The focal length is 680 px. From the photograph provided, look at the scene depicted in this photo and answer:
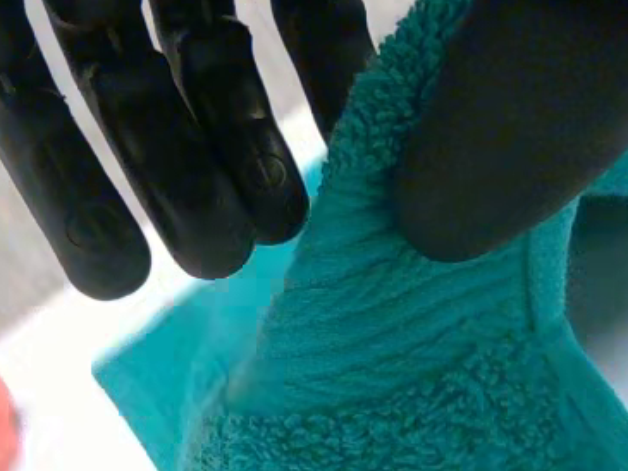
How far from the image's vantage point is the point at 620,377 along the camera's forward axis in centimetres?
20.1

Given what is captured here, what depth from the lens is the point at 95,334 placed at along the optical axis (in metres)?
0.484

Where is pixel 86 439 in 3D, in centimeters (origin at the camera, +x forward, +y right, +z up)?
(35.2, -12.3, -11.0)

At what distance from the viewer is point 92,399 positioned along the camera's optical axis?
15.35 inches

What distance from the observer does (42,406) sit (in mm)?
426

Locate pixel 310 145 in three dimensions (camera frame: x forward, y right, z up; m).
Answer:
(0.586, -0.004, 0.077)

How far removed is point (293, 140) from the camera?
24.90 inches

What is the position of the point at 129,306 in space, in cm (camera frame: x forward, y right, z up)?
(49.4, -13.7, -5.3)

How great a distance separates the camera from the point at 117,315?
49.3 centimetres

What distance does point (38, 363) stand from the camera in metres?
0.503

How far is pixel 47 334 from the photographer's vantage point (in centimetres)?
55.8

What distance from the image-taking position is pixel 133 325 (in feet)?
1.494
